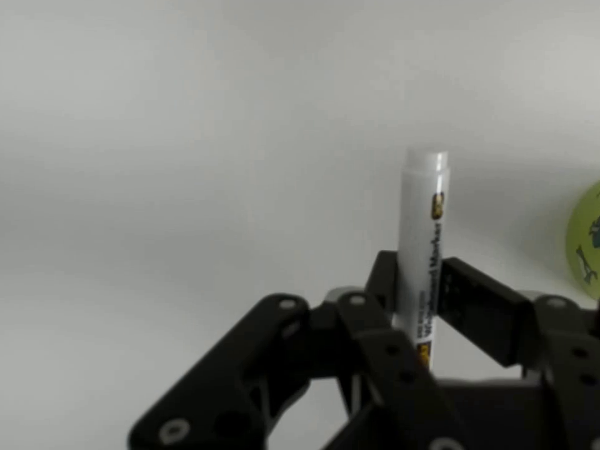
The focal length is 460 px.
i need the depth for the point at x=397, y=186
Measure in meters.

0.28 m.

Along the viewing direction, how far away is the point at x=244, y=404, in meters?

0.09 m.

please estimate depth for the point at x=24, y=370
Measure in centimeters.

34 cm.

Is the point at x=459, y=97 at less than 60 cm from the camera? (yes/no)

Yes.

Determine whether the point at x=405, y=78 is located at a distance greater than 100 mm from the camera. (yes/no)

Yes.

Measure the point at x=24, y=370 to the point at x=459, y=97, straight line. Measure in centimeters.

35 cm.

